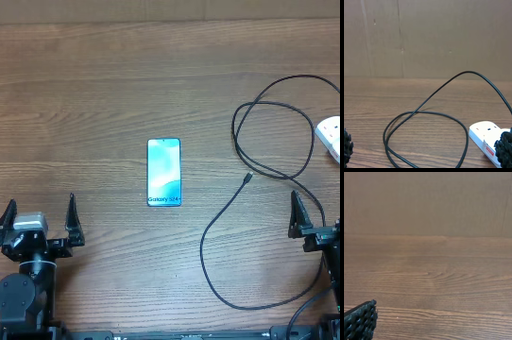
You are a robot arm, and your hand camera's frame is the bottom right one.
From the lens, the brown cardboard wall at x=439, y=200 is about 55.6 cm away.
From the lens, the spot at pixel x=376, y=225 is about 65.6 cm away.
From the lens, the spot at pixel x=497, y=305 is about 29.1 cm away.
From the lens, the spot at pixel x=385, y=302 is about 33.2 cm away.
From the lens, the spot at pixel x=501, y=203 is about 51.6 cm away.
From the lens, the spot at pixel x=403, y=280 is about 39.0 cm away.
